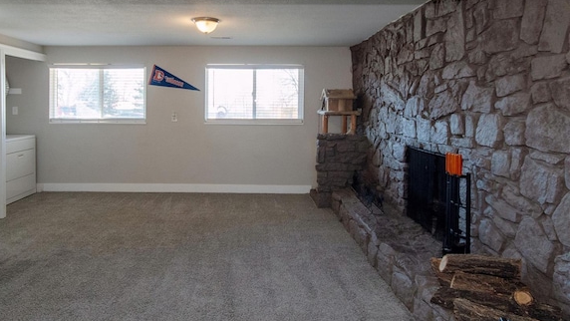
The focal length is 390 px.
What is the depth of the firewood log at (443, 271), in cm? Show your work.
Edges: (433, 257), (449, 286)
Real size ≈ 19.4 cm
Apparent size = sqrt((449 - 433)^2 + (286 - 257)^2) = 33 px
Distance from the camera = focal length * real size / apparent size = 390 * 19.4 / 33 = 229.3 cm
